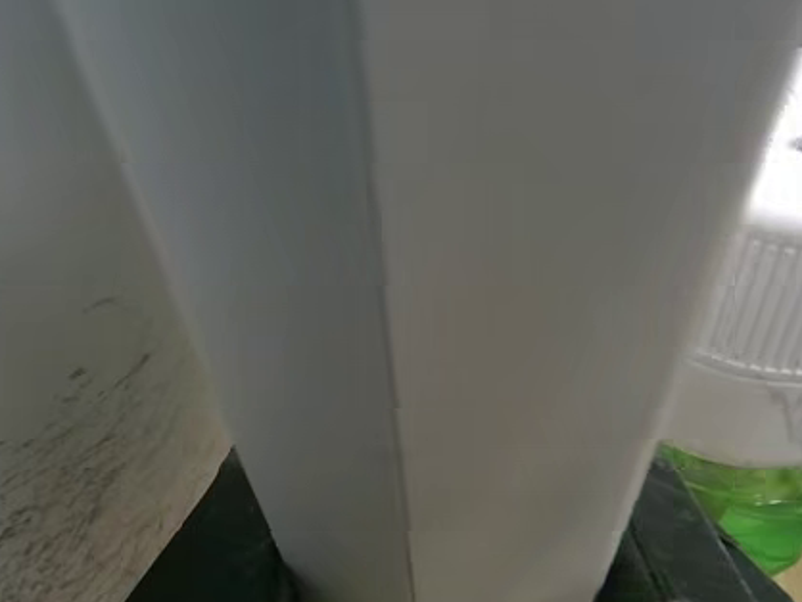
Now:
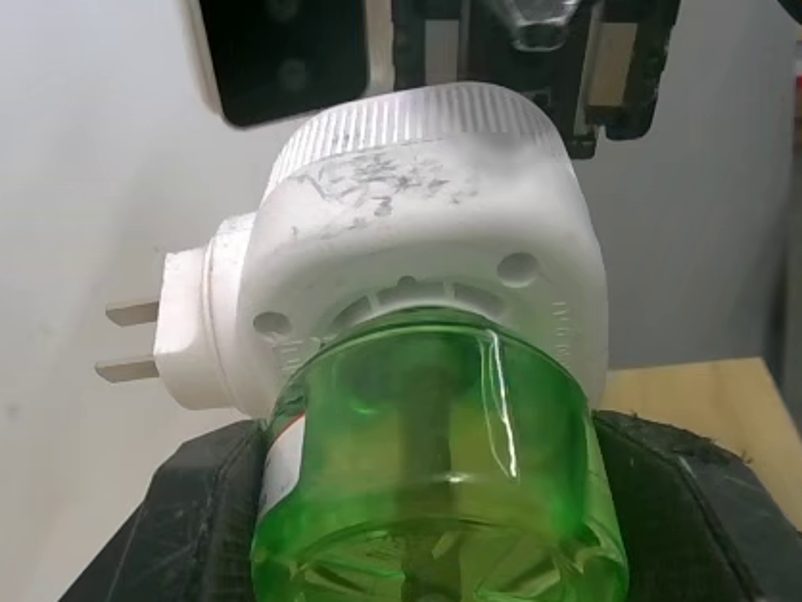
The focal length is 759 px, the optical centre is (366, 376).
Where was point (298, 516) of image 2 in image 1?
moved
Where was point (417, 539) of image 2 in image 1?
out of view
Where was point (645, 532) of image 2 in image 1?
on the gripper
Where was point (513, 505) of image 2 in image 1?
out of view
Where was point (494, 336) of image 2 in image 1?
out of view
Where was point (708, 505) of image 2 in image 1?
on the gripper
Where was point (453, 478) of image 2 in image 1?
out of view
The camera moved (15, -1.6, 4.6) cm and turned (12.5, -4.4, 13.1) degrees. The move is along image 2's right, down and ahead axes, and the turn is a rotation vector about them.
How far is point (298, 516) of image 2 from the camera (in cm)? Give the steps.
In image 1: it moved, so can't triangulate
Depth ≈ 7.7 cm
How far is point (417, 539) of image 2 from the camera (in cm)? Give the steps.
In image 1: out of view, so can't triangulate
Depth ≈ 7.5 cm
